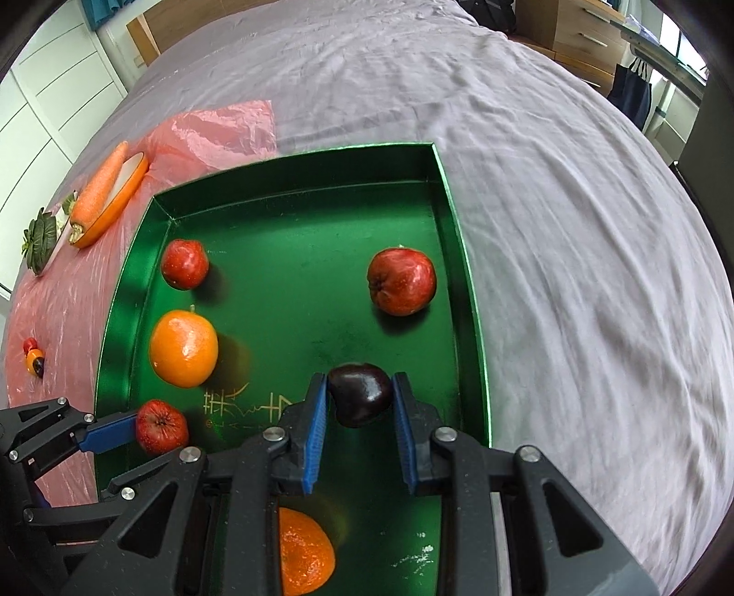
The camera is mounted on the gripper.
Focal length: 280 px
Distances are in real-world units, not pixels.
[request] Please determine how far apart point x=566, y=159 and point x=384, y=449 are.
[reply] 25.7 centimetres
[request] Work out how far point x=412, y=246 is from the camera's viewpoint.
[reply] 15.9 centimetres
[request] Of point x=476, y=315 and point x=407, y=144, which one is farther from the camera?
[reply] point x=407, y=144
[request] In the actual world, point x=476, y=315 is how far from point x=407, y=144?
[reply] 11.6 centimetres
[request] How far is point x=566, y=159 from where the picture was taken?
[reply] 16.7 centimetres
